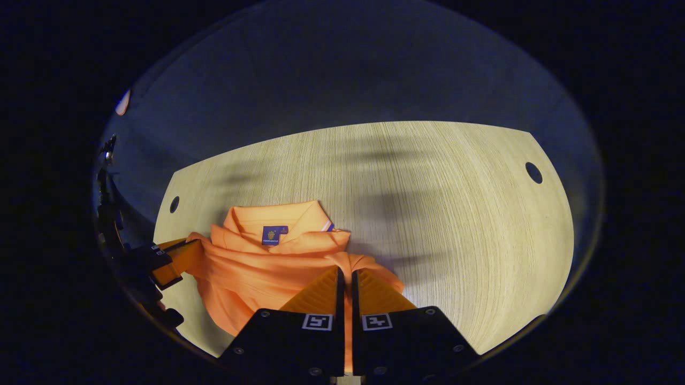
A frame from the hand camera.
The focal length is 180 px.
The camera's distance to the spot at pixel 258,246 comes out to 20 centimeters.
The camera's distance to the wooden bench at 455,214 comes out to 19 centimeters.
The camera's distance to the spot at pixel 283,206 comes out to 23 centimeters.
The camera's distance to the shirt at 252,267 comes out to 18 centimeters.
